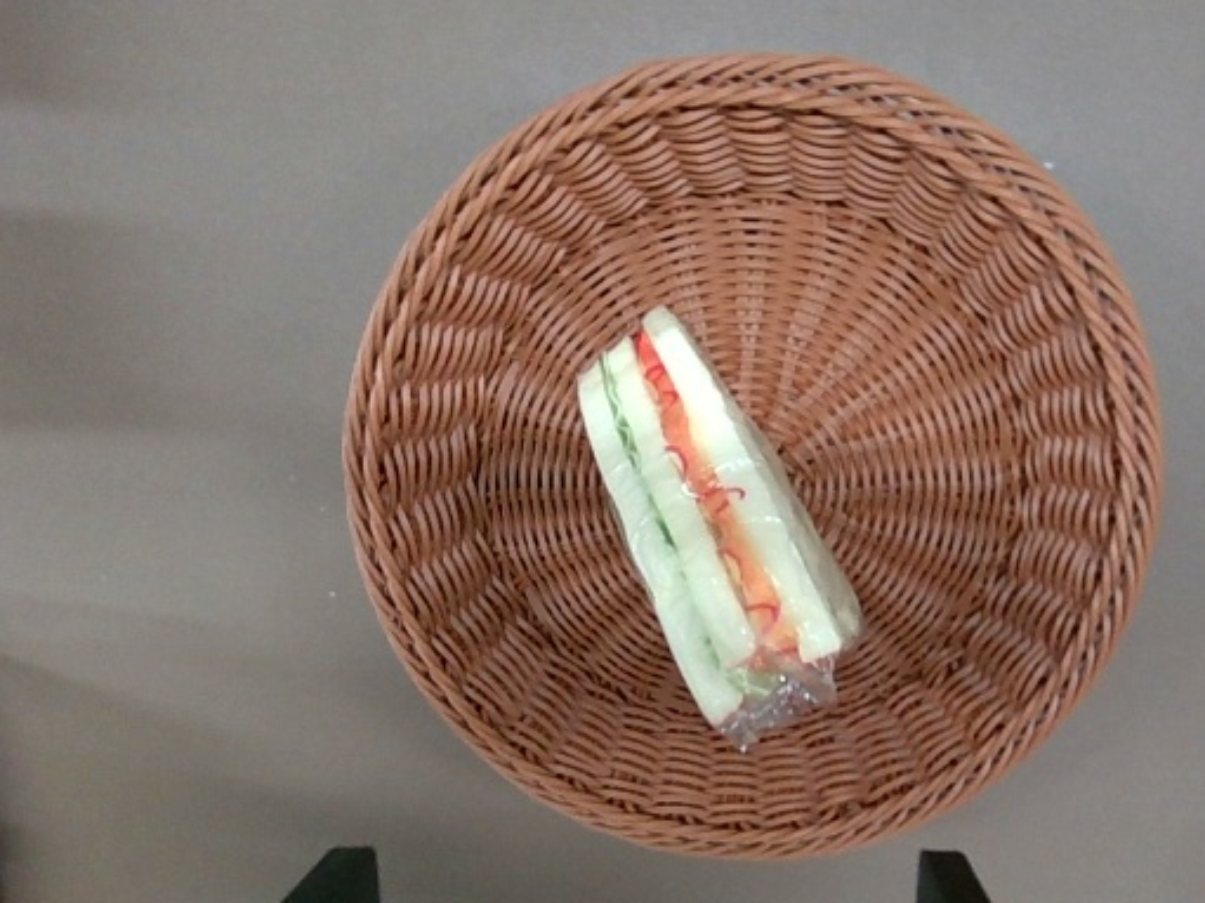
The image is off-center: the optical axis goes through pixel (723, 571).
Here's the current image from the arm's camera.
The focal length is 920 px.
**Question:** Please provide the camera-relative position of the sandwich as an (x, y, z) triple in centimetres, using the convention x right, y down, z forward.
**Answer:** (-0.3, -1.7, 28.3)

